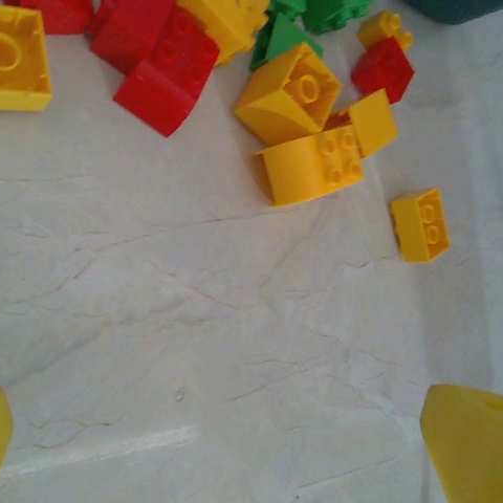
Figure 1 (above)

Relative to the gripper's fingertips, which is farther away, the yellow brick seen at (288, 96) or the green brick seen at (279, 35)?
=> the green brick
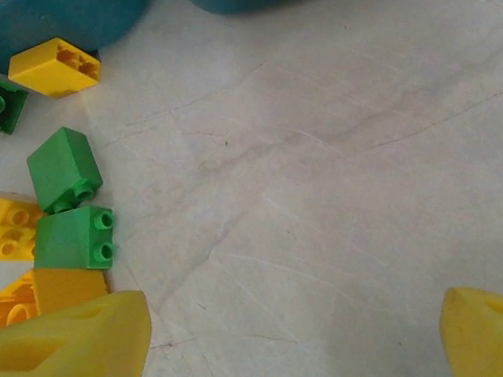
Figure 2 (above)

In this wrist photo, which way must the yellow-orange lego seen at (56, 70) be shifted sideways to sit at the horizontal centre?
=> right
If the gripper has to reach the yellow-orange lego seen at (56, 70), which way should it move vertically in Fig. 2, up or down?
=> up
